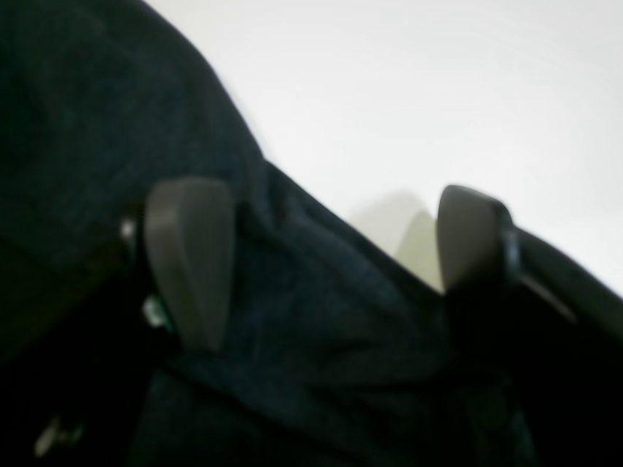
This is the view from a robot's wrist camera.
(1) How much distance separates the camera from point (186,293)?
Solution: 8.0 centimetres
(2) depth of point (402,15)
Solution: 13.7 centimetres
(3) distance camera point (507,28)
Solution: 13.5 centimetres
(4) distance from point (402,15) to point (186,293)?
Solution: 11.7 centimetres
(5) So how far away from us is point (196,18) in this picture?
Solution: 13.7 centimetres
